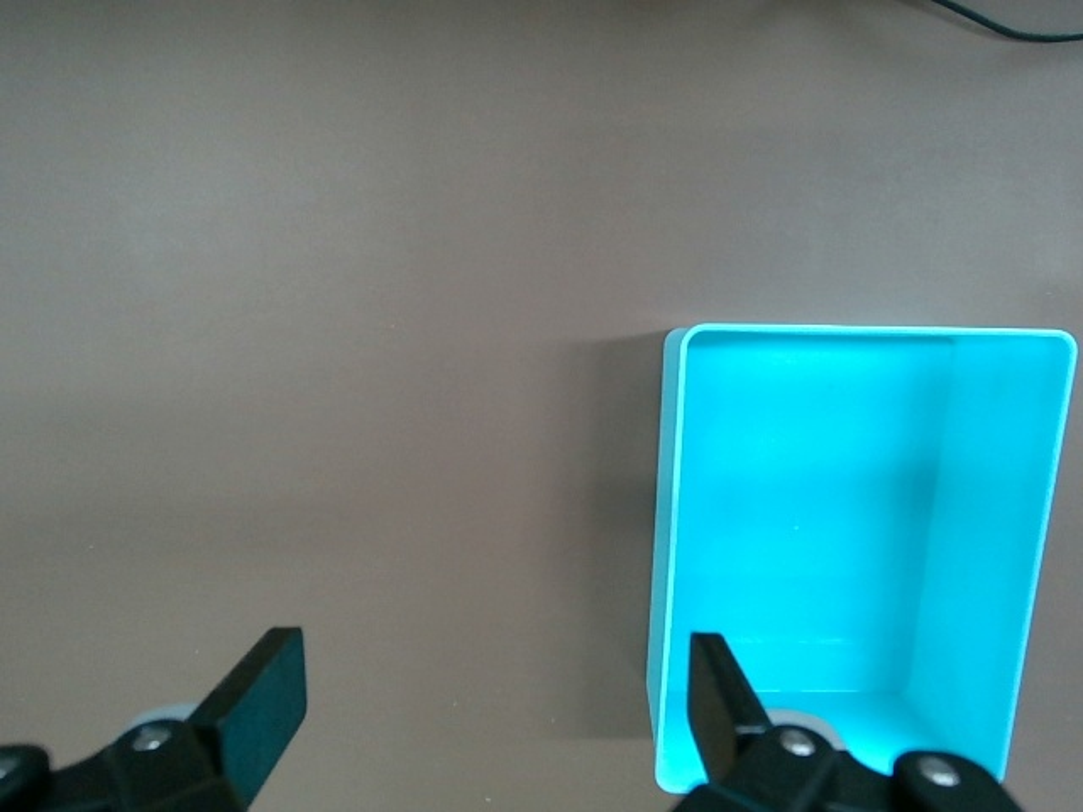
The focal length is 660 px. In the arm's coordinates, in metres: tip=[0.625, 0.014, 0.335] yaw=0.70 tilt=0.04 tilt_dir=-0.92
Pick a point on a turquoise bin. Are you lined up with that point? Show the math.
Turquoise bin: pixel (855, 474)
Where the gripper would land: (527, 417)
Offset right in the picture ≈ 0.253 m
Offset up in the picture ≈ -0.050 m
Picture right, in the arm's axes = (cos(yaw), sin(yaw)) = (cos(0.70), sin(0.70)) = (0.765, 0.644)
Picture up, in the arm's axes = (-sin(yaw), cos(yaw)) = (-0.644, 0.765)
Move = offset right * picture right + offset up * picture up = 0.253 * (0.765, 0.644) + (-0.050) * (-0.644, 0.765) = (0.226, 0.125) m
Goal = tip + move = (0.625, 0.014) + (0.226, 0.125) = (0.851, 0.139) m
Length of the move = sqrt(0.226^2 + 0.125^2) = 0.258 m
Lined up (within 0.02 m)? 0.258 >= 0.02, so no
